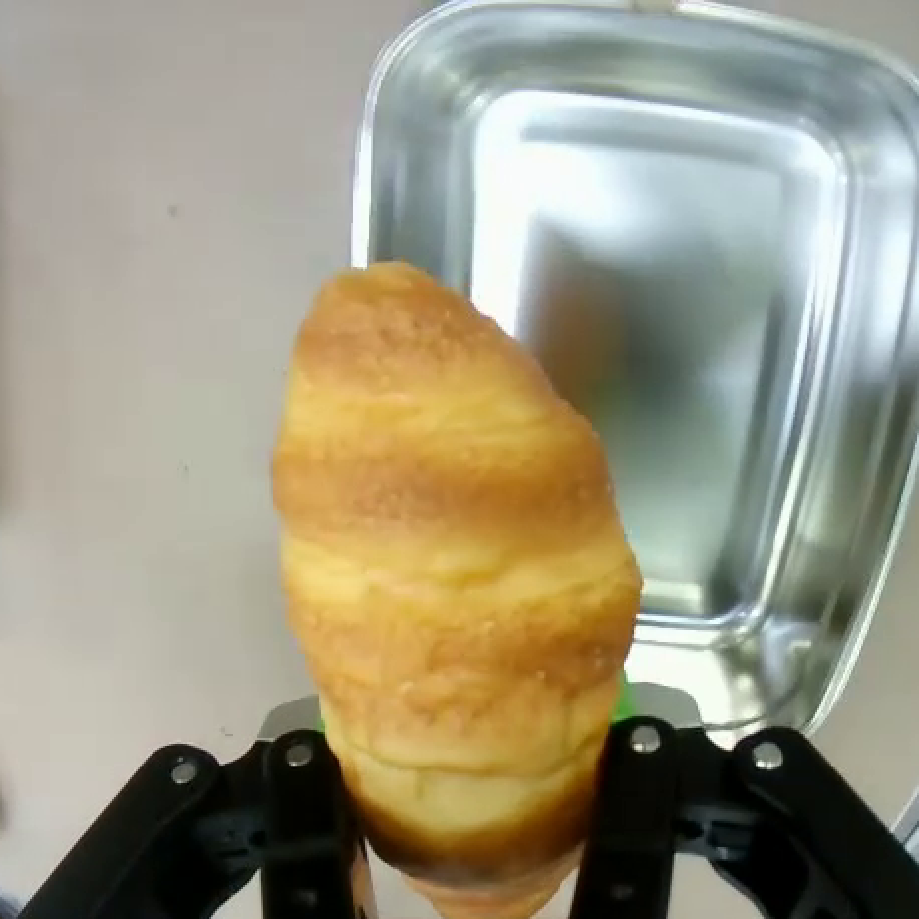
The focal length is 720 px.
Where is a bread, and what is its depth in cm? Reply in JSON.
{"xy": [455, 599], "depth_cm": 9.0}
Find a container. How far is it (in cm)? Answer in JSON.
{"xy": [862, 298], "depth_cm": 16.6}
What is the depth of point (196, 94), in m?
0.180
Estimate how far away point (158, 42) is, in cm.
17.4
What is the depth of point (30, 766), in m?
0.334
